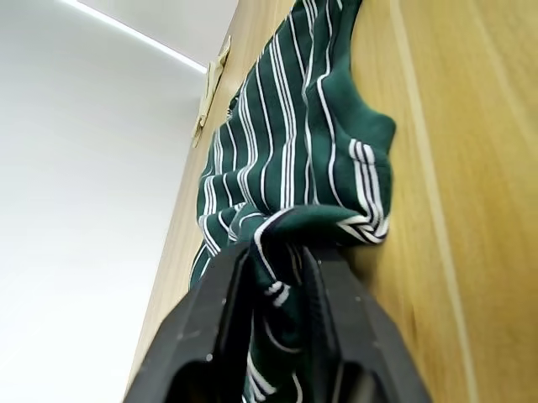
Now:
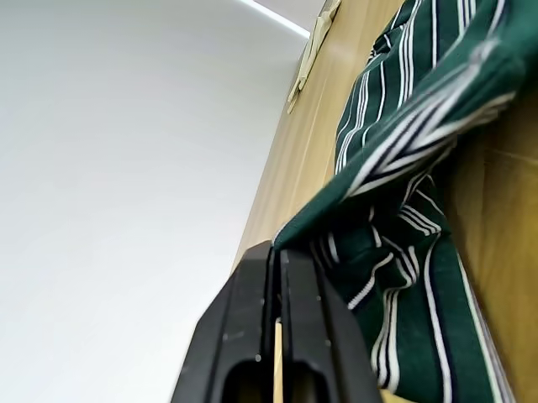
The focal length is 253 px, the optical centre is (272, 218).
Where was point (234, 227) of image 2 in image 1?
[144, 271]
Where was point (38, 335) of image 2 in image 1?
out of view
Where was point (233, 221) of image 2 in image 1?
[142, 264]
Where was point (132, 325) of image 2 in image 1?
out of view
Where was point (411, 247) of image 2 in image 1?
moved
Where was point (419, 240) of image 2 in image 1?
moved
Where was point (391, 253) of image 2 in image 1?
moved
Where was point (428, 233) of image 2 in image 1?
moved
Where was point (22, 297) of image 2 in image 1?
out of view
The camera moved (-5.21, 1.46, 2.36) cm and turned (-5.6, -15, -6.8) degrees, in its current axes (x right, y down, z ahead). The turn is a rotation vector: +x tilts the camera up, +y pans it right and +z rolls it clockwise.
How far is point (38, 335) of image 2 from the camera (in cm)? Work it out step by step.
Match in image 1: out of view, so can't triangulate
Estimated depth ≈ 52.0 cm
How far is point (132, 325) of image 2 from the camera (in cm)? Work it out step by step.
Match in image 1: out of view, so can't triangulate
Estimated depth ≈ 59.5 cm
